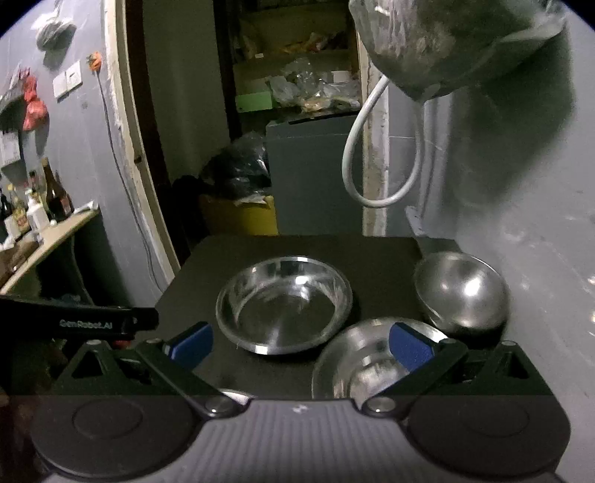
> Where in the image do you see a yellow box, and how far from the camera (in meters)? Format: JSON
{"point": [242, 217], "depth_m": 1.662}
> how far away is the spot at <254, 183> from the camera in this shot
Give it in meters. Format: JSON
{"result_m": 1.544}
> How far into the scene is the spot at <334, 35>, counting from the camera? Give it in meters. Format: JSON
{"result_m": 1.273}
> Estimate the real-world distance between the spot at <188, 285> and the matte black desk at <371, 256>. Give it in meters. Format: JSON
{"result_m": 0.288}
